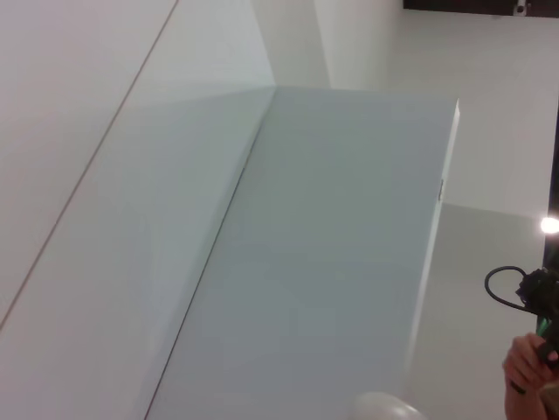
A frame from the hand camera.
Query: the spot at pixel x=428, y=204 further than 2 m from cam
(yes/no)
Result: no
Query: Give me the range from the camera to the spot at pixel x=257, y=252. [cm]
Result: about 98.3 cm
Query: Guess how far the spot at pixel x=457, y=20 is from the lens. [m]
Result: about 2.579 m
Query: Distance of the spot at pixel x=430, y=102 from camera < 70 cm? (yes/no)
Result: no
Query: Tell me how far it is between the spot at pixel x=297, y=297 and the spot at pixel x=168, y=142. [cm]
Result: about 34.0 cm
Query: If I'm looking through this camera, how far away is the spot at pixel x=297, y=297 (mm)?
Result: about 919 mm
